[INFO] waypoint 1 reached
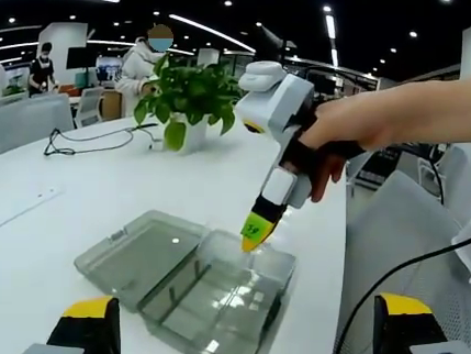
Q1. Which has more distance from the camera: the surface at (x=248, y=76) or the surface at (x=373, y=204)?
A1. surface at (x=373, y=204)

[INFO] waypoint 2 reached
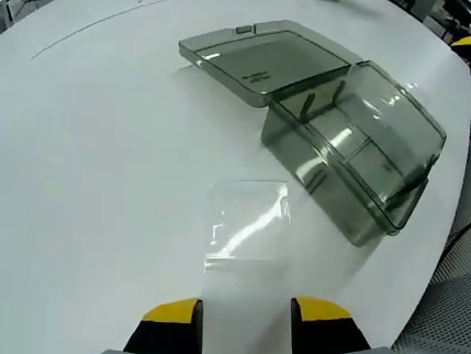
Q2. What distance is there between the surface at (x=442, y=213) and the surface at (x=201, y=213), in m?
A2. 0.244

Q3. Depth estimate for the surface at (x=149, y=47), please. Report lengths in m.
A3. 0.238

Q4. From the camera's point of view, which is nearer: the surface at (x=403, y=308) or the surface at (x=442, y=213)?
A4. surface at (x=403, y=308)

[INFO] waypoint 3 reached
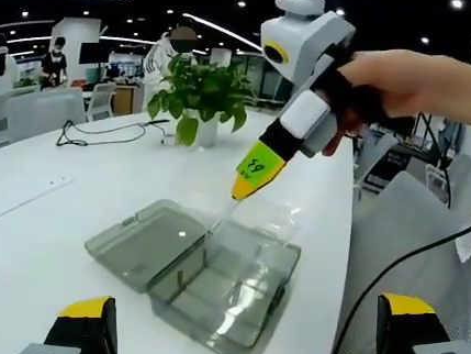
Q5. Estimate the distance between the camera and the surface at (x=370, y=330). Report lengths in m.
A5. 0.177

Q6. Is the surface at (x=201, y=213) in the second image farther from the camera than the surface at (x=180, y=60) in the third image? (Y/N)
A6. N.

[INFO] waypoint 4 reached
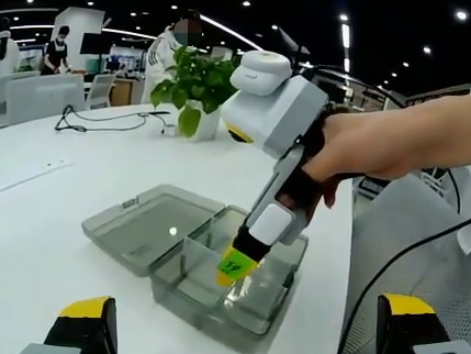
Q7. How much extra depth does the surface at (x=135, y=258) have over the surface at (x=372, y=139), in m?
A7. 0.062

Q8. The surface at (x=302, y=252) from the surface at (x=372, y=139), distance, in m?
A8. 0.162

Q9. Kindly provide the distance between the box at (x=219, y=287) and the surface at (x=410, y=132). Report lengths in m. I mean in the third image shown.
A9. 3.401

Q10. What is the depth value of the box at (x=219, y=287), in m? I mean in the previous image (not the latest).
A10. 0.257

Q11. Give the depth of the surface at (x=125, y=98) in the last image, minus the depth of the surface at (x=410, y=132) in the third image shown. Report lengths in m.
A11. 1.659

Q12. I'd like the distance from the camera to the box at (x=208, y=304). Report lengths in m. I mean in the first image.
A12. 0.238

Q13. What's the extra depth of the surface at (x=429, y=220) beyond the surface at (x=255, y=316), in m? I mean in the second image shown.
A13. 0.046

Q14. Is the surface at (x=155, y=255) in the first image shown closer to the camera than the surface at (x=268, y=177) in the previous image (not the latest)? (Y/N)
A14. N.

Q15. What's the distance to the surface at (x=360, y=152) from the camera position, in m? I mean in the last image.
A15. 0.147

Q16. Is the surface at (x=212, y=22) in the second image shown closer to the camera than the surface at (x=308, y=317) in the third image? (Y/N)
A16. N.

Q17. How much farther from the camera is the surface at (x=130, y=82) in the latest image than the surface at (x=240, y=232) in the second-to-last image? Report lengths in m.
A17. 3.775

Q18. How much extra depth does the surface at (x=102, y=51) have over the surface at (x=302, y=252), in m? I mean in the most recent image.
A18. 2.518

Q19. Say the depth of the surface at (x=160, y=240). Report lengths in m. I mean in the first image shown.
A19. 0.301

